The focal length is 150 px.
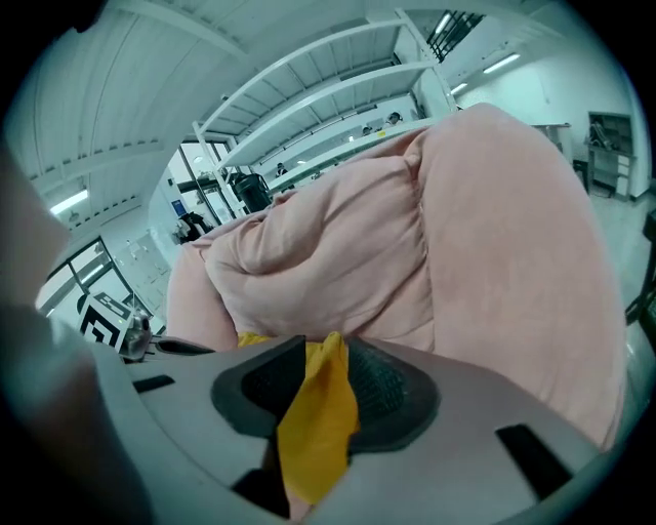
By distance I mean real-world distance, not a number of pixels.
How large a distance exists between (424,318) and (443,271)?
60 mm

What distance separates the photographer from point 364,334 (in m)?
0.183

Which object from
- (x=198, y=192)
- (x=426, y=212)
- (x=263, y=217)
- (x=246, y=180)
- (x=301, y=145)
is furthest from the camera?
(x=301, y=145)

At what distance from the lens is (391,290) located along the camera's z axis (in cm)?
15.8

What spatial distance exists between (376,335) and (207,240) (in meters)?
0.378

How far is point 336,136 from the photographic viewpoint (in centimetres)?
512.7

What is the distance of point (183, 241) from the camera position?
319.2cm

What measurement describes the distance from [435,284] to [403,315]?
49 mm

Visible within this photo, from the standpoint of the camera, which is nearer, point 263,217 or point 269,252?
point 269,252

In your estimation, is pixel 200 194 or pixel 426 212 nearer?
pixel 426 212

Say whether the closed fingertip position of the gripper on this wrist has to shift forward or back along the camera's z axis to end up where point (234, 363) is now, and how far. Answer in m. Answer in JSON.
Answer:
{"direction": "back", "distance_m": 0.047}

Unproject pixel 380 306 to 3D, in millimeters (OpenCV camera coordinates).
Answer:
(62, 50, 164)

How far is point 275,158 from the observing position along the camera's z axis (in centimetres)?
596.0

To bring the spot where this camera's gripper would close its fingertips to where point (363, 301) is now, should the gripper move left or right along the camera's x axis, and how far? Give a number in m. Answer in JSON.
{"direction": "right", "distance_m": 0.049}

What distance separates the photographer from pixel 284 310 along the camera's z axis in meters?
0.201

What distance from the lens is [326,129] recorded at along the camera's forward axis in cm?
506.4

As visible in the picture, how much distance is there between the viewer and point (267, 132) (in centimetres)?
101.9

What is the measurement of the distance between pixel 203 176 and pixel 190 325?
21.783ft

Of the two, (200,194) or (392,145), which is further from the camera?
(200,194)

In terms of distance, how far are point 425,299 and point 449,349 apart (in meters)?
0.058

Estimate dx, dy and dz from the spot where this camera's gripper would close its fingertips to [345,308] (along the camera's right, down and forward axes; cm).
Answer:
(3.1, 0.1, 6.8)

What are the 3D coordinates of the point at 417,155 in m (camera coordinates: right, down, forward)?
(0.101, -0.116, 0.136)

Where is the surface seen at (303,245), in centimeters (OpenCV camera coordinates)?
(-2.4, -1.8, 17.4)

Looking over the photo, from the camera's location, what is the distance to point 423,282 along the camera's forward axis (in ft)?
0.501

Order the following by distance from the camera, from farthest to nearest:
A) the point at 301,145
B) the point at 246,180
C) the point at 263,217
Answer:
1. the point at 301,145
2. the point at 246,180
3. the point at 263,217

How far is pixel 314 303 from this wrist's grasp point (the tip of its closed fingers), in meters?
0.077

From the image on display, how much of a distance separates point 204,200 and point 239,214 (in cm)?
480.0
